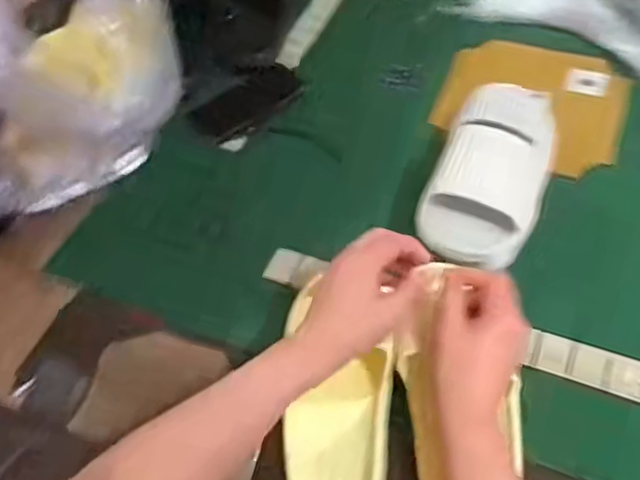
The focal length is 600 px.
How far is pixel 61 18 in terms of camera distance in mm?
632

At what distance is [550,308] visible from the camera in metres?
0.724

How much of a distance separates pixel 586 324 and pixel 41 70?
0.670 meters

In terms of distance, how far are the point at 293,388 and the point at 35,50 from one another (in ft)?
1.471

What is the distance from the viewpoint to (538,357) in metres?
0.546

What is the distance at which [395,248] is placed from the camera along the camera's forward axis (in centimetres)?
49.8

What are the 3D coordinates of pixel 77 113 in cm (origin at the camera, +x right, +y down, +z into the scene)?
(-27.8, -14.5, 68.5)

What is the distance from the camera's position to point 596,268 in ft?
2.290

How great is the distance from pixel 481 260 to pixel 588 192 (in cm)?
22.3

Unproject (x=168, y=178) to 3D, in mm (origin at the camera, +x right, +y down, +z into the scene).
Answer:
(-181, -73, 712)

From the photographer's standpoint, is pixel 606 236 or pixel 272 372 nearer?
pixel 272 372

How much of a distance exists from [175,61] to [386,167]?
0.942 feet

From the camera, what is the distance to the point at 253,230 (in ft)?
2.318

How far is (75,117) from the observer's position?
68.6cm

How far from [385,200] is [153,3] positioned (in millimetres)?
354

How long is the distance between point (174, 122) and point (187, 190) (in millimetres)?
92

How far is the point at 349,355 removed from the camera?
1.519 feet

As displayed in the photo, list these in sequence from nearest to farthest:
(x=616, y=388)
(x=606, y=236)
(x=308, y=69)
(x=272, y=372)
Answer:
(x=272, y=372), (x=616, y=388), (x=606, y=236), (x=308, y=69)

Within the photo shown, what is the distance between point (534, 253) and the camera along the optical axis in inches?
29.13

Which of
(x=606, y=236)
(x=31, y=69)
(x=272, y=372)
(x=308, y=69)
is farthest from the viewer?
(x=308, y=69)

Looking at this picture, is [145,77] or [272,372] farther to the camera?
[145,77]

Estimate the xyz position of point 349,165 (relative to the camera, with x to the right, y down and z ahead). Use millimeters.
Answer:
(36, -91, 733)

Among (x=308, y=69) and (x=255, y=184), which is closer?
(x=255, y=184)
